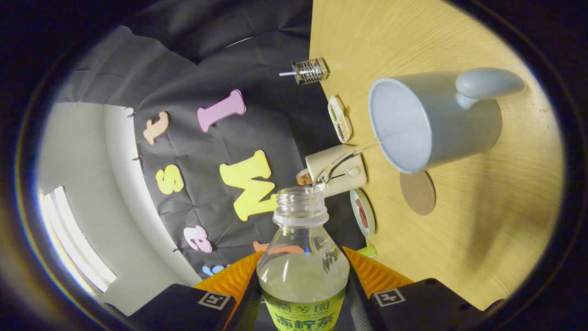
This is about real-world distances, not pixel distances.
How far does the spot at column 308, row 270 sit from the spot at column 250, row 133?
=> Around 78.4 cm, point to point.
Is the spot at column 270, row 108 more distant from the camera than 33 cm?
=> Yes.
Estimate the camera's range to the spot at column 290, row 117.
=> The camera is 75.8 cm from the spot at column 290, row 117.
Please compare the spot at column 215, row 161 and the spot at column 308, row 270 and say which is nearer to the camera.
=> Closer: the spot at column 308, row 270
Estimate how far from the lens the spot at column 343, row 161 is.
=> 47.0 cm, roughly.
